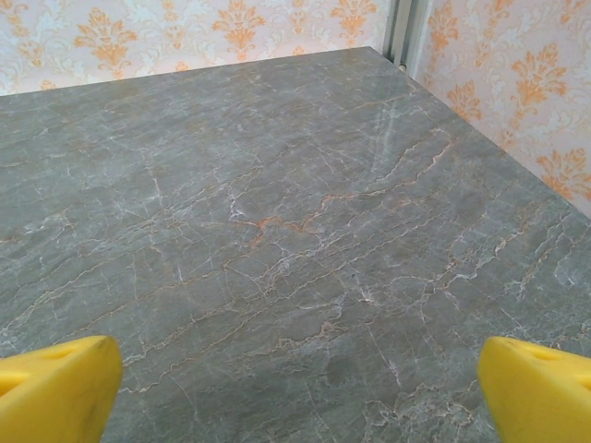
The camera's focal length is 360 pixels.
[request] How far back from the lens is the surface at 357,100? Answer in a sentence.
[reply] Relative to the camera, the surface at 357,100 sits at a depth of 14.0 in.
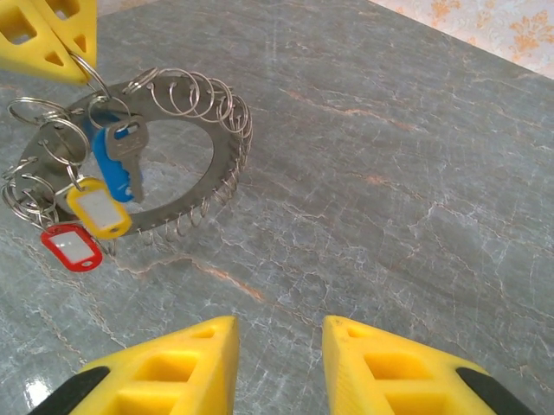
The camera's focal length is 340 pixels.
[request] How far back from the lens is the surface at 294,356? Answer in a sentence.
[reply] Relative to the camera, the surface at 294,356 sits at a depth of 9.4 in.
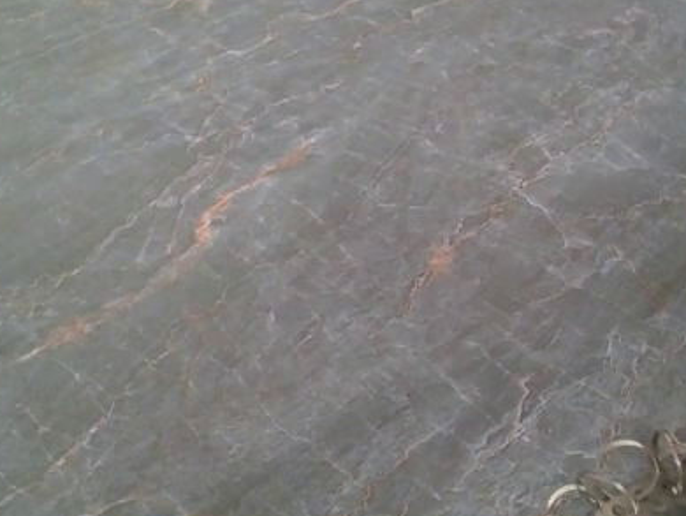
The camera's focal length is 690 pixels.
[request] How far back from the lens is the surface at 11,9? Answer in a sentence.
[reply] Relative to the camera, the surface at 11,9 sits at a depth of 18.5 in.
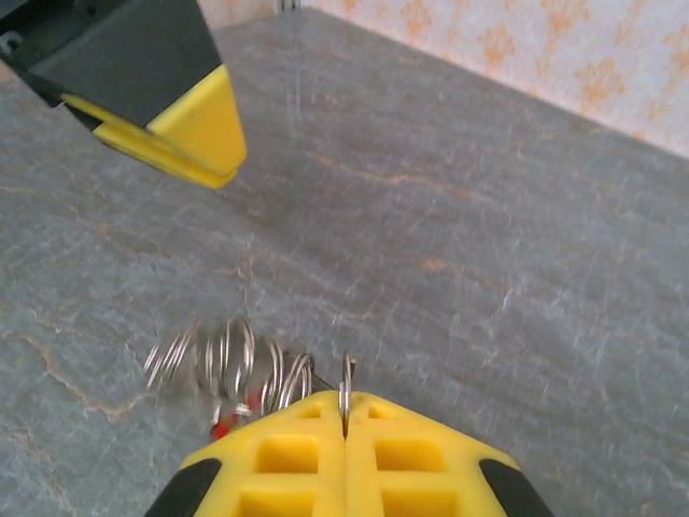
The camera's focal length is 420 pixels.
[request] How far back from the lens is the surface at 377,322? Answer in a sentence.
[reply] Relative to the camera, the surface at 377,322 sits at a depth of 11.6 in.
